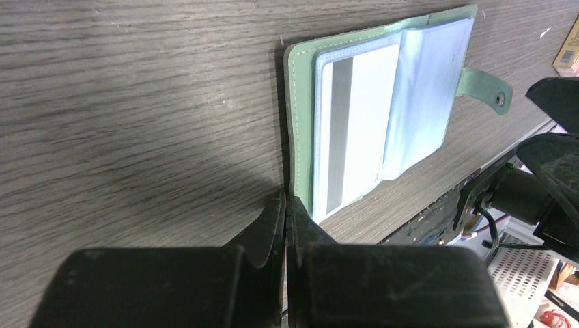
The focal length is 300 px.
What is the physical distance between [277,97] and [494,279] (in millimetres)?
785

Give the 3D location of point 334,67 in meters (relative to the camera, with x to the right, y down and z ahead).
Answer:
(0.020, -0.043, 0.128)

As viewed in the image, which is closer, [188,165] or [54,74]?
[54,74]

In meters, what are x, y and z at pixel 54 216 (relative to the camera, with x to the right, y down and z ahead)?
(-0.072, 0.016, 0.090)

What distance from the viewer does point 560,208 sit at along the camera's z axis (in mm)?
341

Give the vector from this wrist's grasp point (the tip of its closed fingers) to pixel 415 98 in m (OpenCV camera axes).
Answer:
(0.082, -0.060, 0.034)

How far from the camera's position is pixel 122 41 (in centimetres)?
8.3

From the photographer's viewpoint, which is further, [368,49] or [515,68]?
[515,68]

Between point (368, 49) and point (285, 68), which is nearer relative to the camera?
point (285, 68)

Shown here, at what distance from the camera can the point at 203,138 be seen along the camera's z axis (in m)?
0.11

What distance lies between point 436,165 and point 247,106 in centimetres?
21.8

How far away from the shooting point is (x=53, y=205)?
89 mm

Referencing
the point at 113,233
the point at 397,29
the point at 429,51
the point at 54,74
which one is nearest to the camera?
the point at 54,74

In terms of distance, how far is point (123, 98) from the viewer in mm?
89

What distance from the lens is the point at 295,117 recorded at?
12.9 cm

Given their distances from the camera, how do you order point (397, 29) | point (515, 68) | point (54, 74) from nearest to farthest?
point (54, 74), point (397, 29), point (515, 68)

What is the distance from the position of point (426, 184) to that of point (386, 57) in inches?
6.52

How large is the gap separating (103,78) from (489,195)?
1.471ft

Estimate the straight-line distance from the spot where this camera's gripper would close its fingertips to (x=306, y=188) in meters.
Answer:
0.01

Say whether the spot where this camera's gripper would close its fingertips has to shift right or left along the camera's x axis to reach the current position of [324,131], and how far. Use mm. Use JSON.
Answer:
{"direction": "right", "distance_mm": 20}

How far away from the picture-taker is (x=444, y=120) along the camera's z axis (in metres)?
0.23

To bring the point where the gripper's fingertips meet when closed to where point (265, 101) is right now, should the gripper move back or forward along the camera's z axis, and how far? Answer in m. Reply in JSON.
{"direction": "back", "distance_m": 0.027}

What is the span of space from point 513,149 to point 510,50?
8.92 inches

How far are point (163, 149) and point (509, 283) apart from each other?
32.15 inches

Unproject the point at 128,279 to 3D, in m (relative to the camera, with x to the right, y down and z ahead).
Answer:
(-0.017, 0.012, 0.032)

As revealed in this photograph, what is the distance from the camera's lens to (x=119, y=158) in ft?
0.31

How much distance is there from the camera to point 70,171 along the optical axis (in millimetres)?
88
